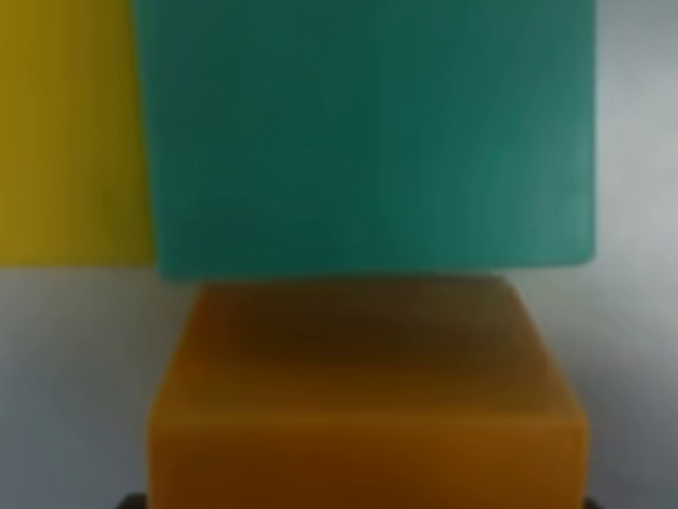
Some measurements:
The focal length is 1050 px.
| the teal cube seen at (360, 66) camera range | 9 cm |
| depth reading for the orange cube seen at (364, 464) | 10 cm |
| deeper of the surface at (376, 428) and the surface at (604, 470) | The surface at (604, 470) |
